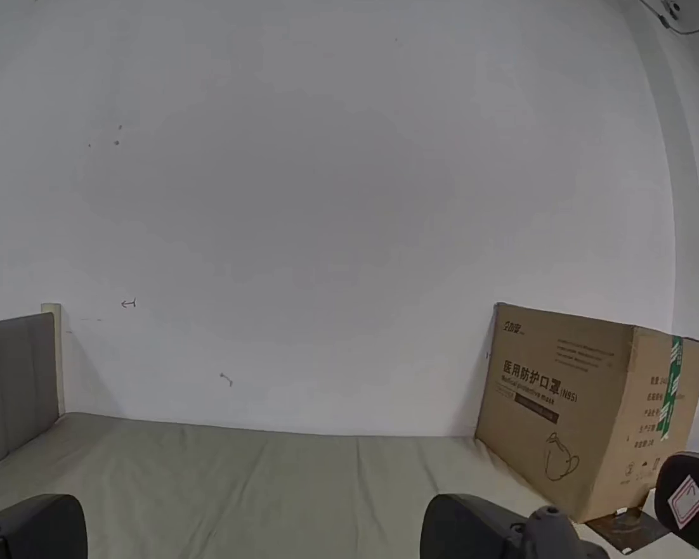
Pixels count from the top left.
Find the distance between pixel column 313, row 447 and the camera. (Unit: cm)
99.3 cm

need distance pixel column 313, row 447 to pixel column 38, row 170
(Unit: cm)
132.6 cm

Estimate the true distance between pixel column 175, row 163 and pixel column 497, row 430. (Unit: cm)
138.0 cm

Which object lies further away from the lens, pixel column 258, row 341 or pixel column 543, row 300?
Pixel column 543, row 300

